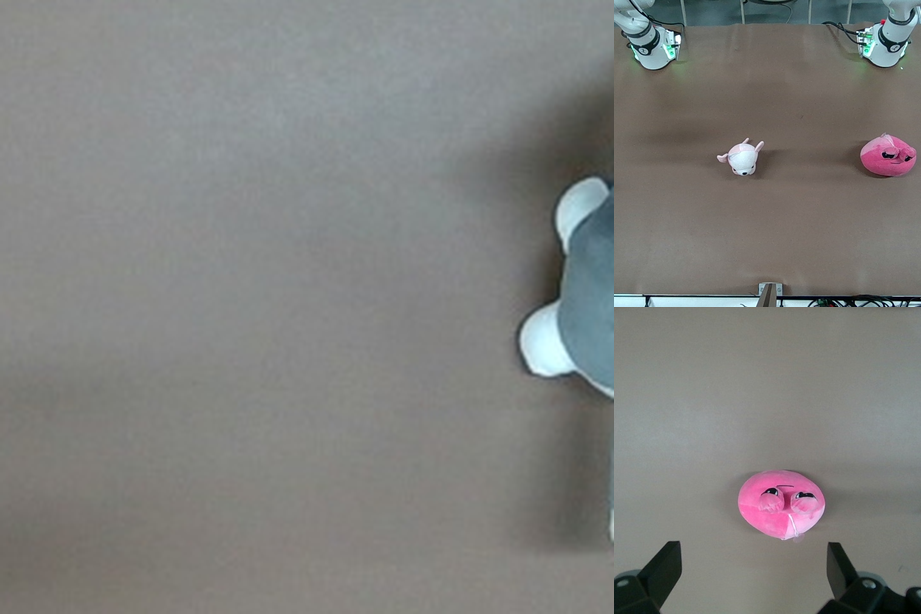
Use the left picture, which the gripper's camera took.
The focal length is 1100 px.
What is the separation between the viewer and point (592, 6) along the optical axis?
636 mm

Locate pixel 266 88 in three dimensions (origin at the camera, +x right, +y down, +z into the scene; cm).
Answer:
(-2.4, -12.0, 61.7)

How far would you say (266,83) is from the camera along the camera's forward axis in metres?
0.616

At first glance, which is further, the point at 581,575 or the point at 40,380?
the point at 581,575

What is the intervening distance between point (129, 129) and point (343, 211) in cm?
12.9

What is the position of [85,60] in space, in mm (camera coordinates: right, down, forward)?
(-123, -136, 602)

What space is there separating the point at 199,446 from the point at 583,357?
21.6 centimetres

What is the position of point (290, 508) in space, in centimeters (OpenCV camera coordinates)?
(-1.1, 11.8, 64.2)

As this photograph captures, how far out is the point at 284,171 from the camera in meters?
0.622

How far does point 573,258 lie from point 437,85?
12.1 centimetres

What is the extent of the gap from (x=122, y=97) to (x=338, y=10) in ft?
0.417

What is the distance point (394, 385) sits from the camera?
2.108ft

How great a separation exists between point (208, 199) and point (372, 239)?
95 millimetres

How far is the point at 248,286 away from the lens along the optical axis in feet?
2.053

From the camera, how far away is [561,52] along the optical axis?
63.7 centimetres

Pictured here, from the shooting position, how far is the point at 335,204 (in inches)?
24.73

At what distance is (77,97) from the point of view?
603 millimetres

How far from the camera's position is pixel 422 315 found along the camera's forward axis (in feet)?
2.102

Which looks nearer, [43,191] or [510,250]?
[43,191]

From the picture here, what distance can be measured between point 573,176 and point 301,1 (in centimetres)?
18.1
